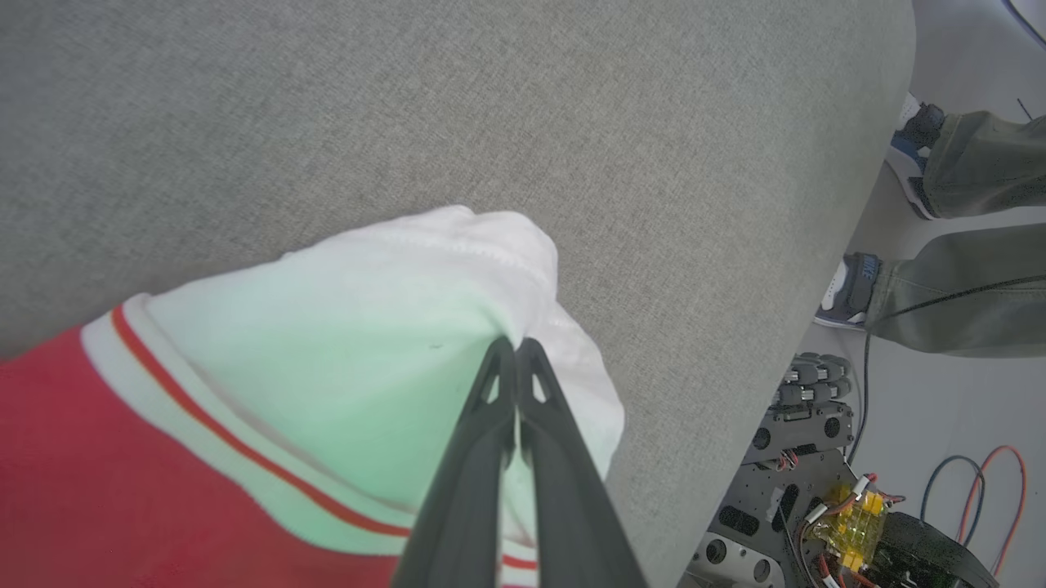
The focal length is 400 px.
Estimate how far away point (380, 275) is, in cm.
12.9
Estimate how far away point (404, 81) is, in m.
0.15
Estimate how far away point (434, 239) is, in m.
0.14
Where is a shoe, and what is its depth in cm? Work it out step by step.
Pixel: (847, 296)
Edge pixels: (837, 327), (858, 253)
Size in pixels = √((858 - 837)² + (327 - 253)²) = 77 px
True size ≈ 12.4 cm
Distance from the camera = focal length × true size / size in pixels = 400 × 12.4 / 77 = 64.4 cm
